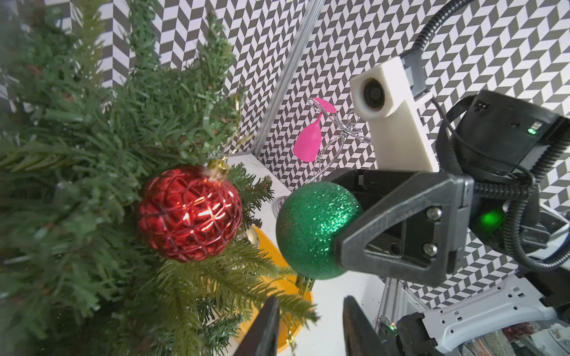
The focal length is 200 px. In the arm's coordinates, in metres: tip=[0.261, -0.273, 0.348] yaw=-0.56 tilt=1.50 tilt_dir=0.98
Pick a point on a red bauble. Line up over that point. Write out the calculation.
Red bauble: at (191, 209)
Where the gripper would land: (289, 309)
Offset right in the image ≈ -0.062 m
Offset up in the image ≈ 0.026 m
Image right, in the arm's axes = (cos(yaw), sin(yaw)) = (cos(-0.56), sin(-0.56)) = (0.847, -0.531)
Image up, in the arm's axes = (-sin(yaw), cos(yaw)) = (0.531, 0.847)
Move = offset right * image right + offset up * image up = -0.062 * (0.847, -0.531) + 0.026 * (0.531, 0.847) = (-0.039, 0.055) m
New position = tip + move = (0.261, -0.273) + (-0.039, 0.055) = (0.222, -0.218) m
Length of the move = sqrt((-0.039)^2 + 0.055^2) = 0.067 m
Lined up to begin with (within 0.02 m)? 0.067 >= 0.02, so no
